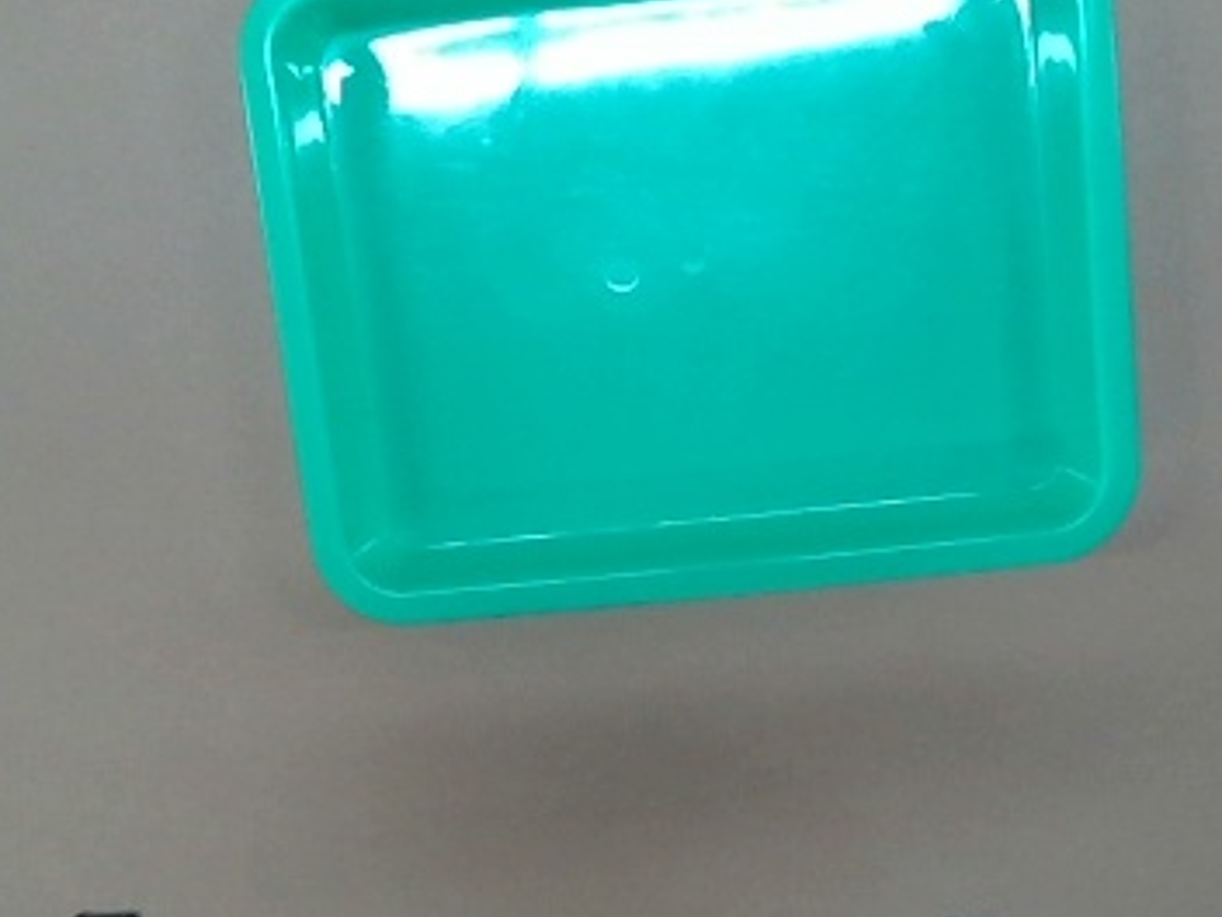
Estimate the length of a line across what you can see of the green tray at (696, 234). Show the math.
Physical span: about 33.2 cm
Edge pixels: (275, 301), (1124, 207)
Span in the image = sqrt((1124 - 275)^2 + (301 - 207)^2) = 854 px
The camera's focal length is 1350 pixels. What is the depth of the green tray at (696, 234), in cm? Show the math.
Depth = focal length * physical span / span in the image = 1350 * 33.2 / 854 = 52.5 cm
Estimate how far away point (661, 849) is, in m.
0.590
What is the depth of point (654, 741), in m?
0.582
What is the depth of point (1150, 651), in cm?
56.7
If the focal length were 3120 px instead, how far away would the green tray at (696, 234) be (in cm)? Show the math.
Depth = focal length * physical span / span in the image = 3120 * 33.2 / 854 = 121.3 cm
